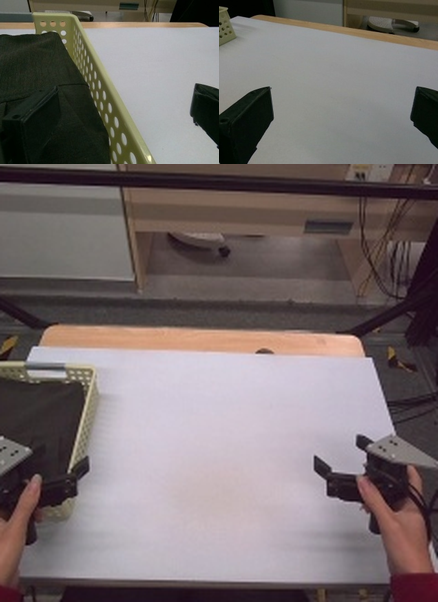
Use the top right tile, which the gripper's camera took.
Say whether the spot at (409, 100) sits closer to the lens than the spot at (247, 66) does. Yes
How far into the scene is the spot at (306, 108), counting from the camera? Approx. 9.3 inches
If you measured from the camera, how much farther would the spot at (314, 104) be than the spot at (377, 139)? Approx. 1.9 inches
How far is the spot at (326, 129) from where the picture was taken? Approx. 8.2 inches
